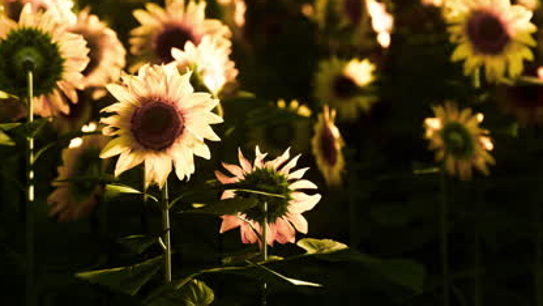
### Teleop here, how wide is the sunflower center disc at pixel 157,124 so I can set the jaws (metres)? Number only.
0.07

### distance camera the sunflower at pixel 33,52
In metres, please. Number only.
1.84

